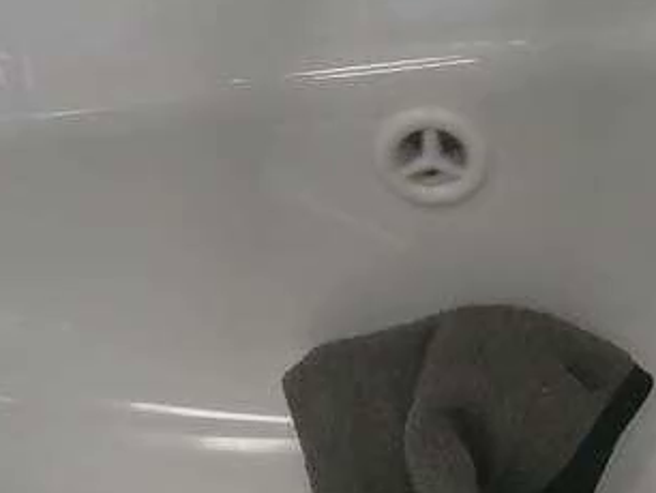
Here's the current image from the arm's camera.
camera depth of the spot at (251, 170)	238 mm
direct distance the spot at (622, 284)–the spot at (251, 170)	106 mm
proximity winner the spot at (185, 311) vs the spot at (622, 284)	the spot at (622, 284)
